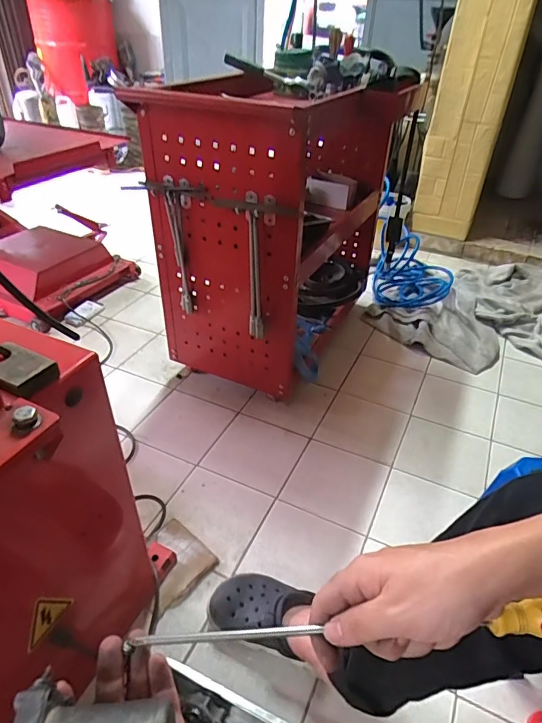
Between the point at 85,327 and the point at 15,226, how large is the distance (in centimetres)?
82.0

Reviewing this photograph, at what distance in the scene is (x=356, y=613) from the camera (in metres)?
0.291

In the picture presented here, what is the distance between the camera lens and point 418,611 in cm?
26.6

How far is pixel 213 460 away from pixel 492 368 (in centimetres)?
91.7

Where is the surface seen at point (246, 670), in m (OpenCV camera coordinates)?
(-0.038, 0.492, 0.745)

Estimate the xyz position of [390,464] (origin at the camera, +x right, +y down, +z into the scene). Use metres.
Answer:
(0.285, 0.244, 1.115)

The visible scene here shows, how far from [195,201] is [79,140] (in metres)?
0.945

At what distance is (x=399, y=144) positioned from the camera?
2207 mm

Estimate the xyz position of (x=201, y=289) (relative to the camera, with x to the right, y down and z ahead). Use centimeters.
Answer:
(-16.8, -17.2, 112.5)

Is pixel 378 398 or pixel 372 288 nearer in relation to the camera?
pixel 378 398

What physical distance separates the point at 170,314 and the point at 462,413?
0.828 m

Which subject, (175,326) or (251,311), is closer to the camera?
(251,311)

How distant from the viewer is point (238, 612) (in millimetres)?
771

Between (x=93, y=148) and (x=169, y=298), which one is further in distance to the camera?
(x=93, y=148)

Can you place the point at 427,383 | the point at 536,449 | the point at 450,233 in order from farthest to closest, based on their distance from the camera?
the point at 450,233
the point at 427,383
the point at 536,449

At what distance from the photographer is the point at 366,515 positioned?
100.2 cm

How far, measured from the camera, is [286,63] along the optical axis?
4.279ft

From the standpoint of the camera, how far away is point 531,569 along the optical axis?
0.880ft

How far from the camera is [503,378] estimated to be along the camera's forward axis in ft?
4.645

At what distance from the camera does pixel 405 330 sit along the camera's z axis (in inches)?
62.71

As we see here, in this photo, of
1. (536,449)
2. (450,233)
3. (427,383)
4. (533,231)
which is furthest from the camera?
(533,231)

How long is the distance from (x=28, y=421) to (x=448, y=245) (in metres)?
2.188

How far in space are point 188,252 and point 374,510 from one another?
71.0 cm
